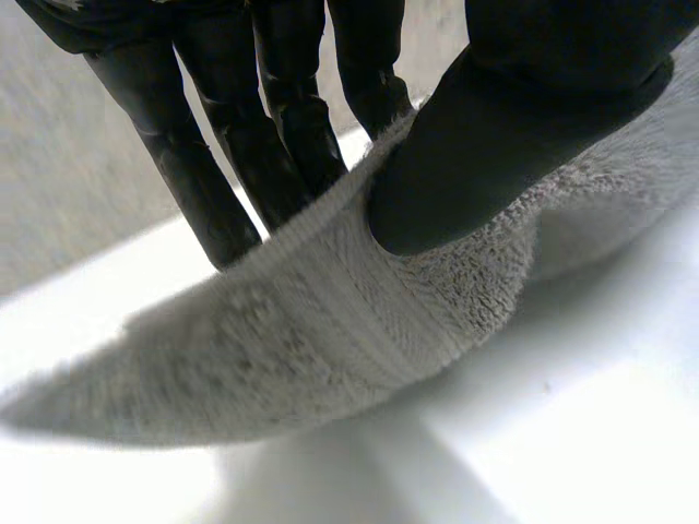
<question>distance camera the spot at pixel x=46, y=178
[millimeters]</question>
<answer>Somewhere near 571 mm.</answer>
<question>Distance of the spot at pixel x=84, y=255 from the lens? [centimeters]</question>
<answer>I'd say 62.0 cm.</answer>
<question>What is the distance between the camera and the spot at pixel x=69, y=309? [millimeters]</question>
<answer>Looks like 499 mm.</answer>
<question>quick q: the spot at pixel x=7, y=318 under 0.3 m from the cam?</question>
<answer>no</answer>
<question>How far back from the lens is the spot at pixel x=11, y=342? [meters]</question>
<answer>0.477 m or so.</answer>
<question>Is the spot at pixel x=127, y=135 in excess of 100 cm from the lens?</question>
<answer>no</answer>
